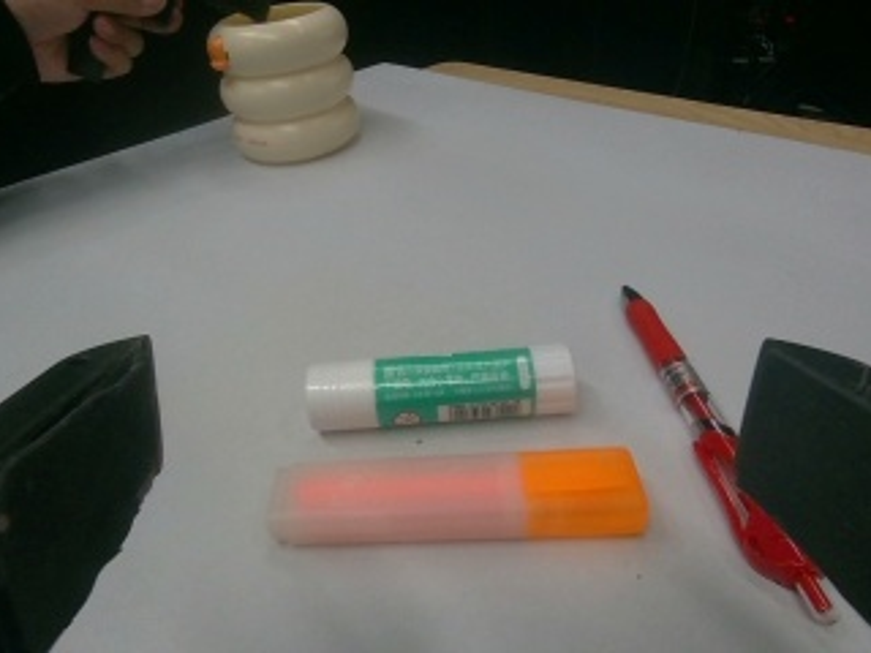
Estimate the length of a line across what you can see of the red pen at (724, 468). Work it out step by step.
True size ≈ 13.2 cm
Endpoints: (624, 303), (816, 619)
Apparent size = sqrt((816 - 624)^2 + (619 - 303)^2) = 370 px
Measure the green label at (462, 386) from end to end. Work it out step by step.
True size ≈ 5.6 cm
Endpoints: (375, 394), (535, 381)
Apparent size = sqrt((535 - 375)^2 + (394 - 381)^2) = 161 px
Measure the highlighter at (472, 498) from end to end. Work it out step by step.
True size ≈ 11.4 cm
Endpoints: (269, 508), (644, 490)
Apparent size = sqrt((644 - 269)^2 + (508 - 490)^2) = 375 px
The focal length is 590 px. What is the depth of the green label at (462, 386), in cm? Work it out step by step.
Depth = focal length * true size / apparent size = 590 * 5.6 / 161 = 20.5 cm
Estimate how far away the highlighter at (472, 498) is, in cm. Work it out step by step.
Depth = focal length * true size / apparent size = 590 * 11.4 / 375 = 17.9 cm
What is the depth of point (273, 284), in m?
0.32
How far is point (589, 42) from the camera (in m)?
1.48
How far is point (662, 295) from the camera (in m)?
0.27
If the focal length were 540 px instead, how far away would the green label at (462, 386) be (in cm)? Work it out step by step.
Depth = focal length * true size / apparent size = 540 * 5.6 / 161 = 18.8 cm
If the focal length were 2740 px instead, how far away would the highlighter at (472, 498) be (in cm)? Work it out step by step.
Depth = focal length * true size / apparent size = 2740 * 11.4 / 375 = 83.3 cm
